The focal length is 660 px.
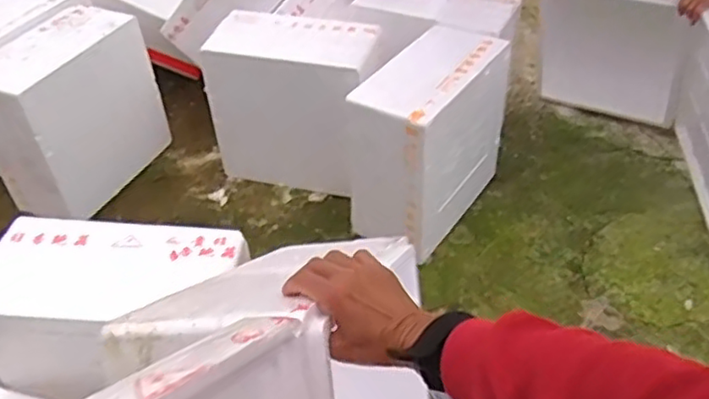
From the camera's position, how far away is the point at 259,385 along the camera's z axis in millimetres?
469

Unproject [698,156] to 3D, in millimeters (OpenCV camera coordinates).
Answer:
(1131, -140, 2176)

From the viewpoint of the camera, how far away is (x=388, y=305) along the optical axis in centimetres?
53.8

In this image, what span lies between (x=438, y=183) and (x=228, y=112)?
0.702 m

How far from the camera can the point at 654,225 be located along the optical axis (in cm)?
203.7

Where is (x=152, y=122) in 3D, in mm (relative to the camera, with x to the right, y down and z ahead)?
(-676, -257, 2218)

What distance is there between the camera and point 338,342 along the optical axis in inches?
21.14

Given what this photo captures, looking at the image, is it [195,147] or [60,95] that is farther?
[195,147]

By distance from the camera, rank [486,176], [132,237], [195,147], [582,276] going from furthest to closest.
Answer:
[195,147] → [486,176] → [582,276] → [132,237]

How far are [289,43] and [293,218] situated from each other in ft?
1.726

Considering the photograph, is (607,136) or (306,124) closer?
(306,124)

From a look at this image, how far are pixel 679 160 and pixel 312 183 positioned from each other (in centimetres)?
126.8

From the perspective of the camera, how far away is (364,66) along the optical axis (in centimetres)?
190.2

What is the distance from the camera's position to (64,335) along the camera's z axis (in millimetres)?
1209

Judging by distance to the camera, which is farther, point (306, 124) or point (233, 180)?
point (233, 180)

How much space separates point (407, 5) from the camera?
2.127 meters

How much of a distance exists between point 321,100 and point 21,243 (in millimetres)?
832

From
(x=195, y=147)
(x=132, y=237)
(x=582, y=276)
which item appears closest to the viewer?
(x=132, y=237)

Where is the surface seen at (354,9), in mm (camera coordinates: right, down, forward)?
(-1, -606, 2112)

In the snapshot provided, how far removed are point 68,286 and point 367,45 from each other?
3.588 ft

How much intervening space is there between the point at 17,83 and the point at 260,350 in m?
1.579

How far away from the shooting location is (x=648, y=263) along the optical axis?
190.0cm

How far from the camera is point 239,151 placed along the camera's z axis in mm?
2141
